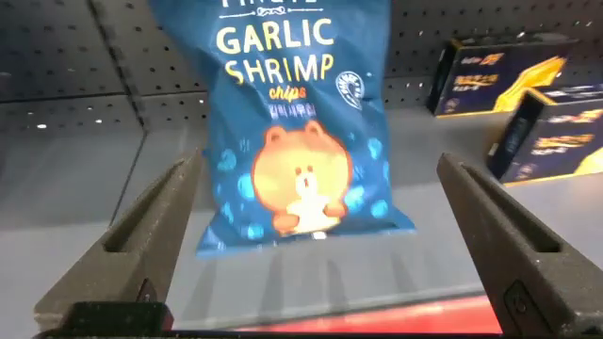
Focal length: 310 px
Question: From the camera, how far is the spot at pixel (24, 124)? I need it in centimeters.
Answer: 42.1 cm, roughly.

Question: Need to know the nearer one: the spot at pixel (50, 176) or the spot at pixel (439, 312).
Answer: Closer: the spot at pixel (439, 312)

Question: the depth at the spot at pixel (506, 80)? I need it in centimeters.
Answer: Approximately 46.3 cm.

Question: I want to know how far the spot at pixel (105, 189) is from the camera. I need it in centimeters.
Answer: 36.3 cm or so.

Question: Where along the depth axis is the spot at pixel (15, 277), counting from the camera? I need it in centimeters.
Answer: Maybe 28.3 cm.

